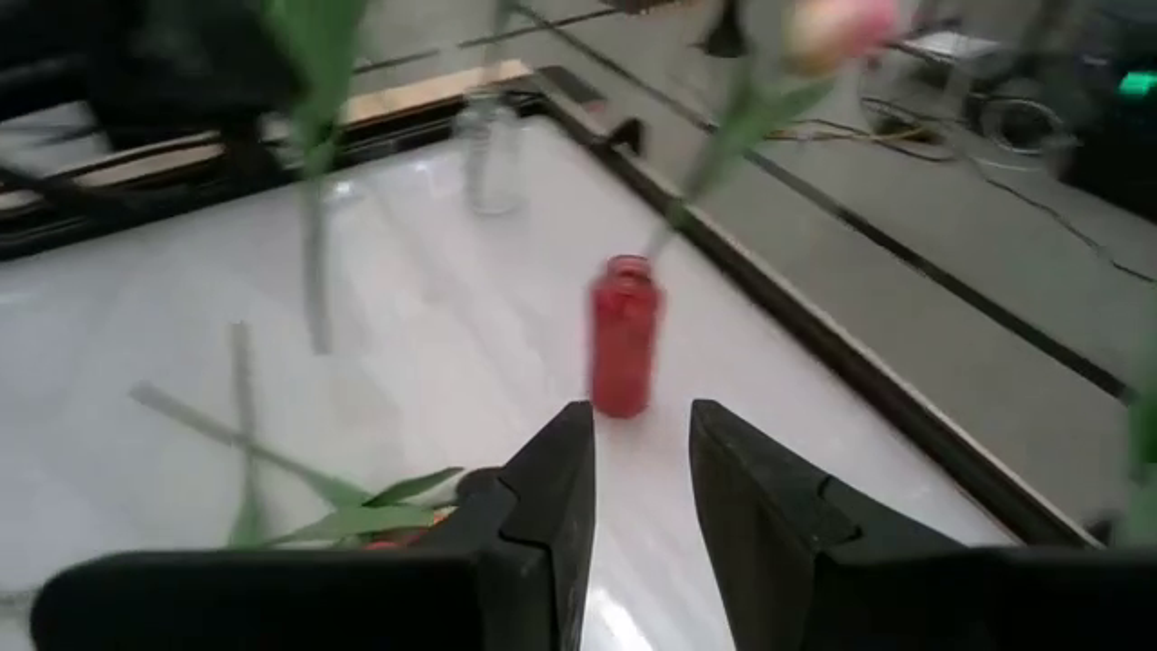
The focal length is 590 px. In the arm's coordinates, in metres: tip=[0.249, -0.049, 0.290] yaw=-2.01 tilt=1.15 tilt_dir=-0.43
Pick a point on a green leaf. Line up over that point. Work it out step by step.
Green leaf: at (355, 521)
Where the gripper would land: below the picture
Error right in the picture ≈ -0.164 m
Error up in the picture ≈ 0.115 m
Picture right, in the arm's axes = (cos(yaw), sin(yaw)) = (cos(-2.01), sin(-2.01)) = (-0.425, -0.905)
Picture up, in the arm's axes = (-sin(yaw), cos(yaw)) = (0.905, -0.425)
Move = error right * picture right + error up * picture up = -0.164 * (-0.425, -0.905) + 0.115 * (0.905, -0.425) = (0.174, 0.100) m
Goal = tip + move = (0.249, -0.049) + (0.174, 0.100) = (0.423, 0.051) m
Distance to move = sqrt(0.174^2 + 0.100^2) = 0.201 m
Lined up to begin with (within 0.02 m)? 0.201 >= 0.02, so no
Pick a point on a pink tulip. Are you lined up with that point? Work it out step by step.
Pink tulip: at (837, 28)
Where the gripper would land: below the picture
Error right in the picture ≈ 0.094 m
Error up in the picture ≈ 0.197 m
Picture right, in the arm's axes = (cos(yaw), sin(yaw)) = (cos(-2.01), sin(-2.01)) = (-0.425, -0.905)
Picture up, in the arm's axes = (-sin(yaw), cos(yaw)) = (0.905, -0.425)
Move = error right * picture right + error up * picture up = 0.094 * (-0.425, -0.905) + 0.197 * (0.905, -0.425) = (0.138, -0.169) m
Goal = tip + move = (0.249, -0.049) + (0.138, -0.169) = (0.387, -0.218) m
Distance to move = sqrt(0.138^2 + (-0.169)^2) = 0.218 m
Lined up (within 0.02 m)? 0.218 >= 0.02, so no
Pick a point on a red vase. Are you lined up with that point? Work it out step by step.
Red vase: at (624, 290)
Where the gripper would land: below the picture
Error right in the picture ≈ 0.012 m
Error up in the picture ≈ 0.228 m
Picture right, in the arm's axes = (cos(yaw), sin(yaw)) = (cos(-2.01), sin(-2.01)) = (-0.425, -0.905)
Picture up, in the arm's axes = (-sin(yaw), cos(yaw)) = (0.905, -0.425)
Move = error right * picture right + error up * picture up = 0.012 * (-0.425, -0.905) + 0.228 * (0.905, -0.425) = (0.201, -0.108) m
Goal = tip + move = (0.249, -0.049) + (0.201, -0.108) = (0.450, -0.157) m
Distance to move = sqrt(0.201^2 + (-0.108)^2) = 0.228 m
Lined up (within 0.02 m)? 0.228 >= 0.02, so no
